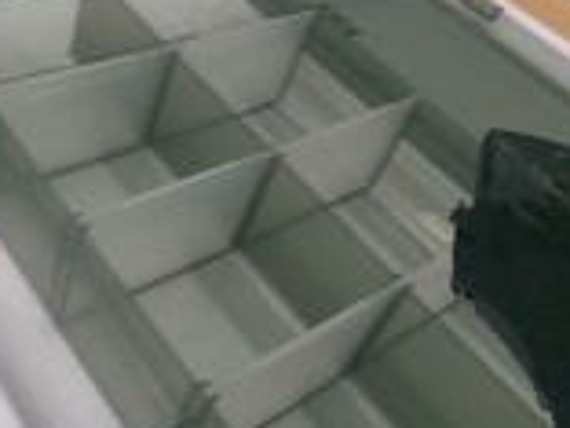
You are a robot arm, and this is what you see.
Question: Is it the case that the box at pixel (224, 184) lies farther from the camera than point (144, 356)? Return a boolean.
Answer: True

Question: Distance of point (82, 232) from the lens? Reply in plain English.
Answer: Roughly 17.7cm from the viewpoint.

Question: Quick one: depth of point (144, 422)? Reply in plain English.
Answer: Around 18.3cm.

